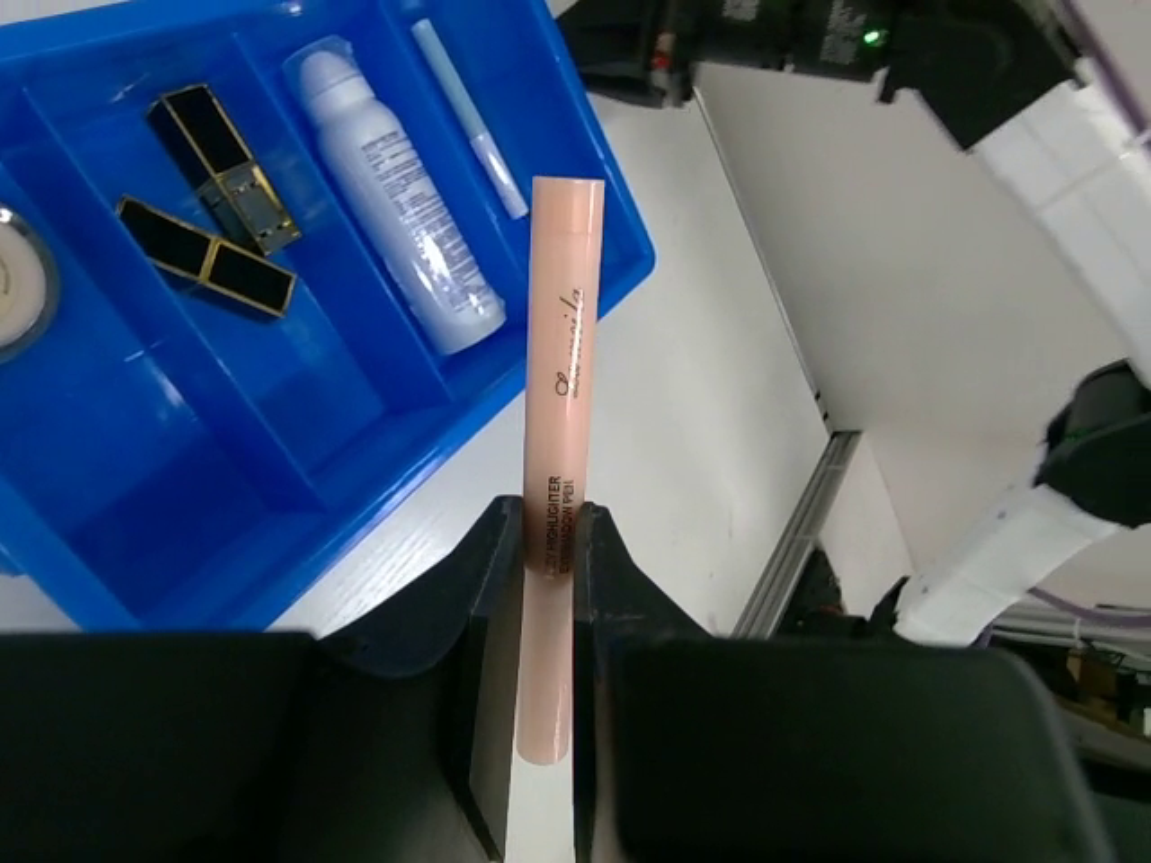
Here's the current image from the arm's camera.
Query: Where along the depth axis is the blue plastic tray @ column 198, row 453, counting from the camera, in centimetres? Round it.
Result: Estimated at 31 centimetres.
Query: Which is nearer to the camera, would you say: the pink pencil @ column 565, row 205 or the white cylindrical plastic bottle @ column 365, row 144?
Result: The pink pencil, by the look of it.
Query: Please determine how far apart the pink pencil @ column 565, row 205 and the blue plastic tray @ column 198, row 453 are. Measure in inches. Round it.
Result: Around 10 inches, point to point.
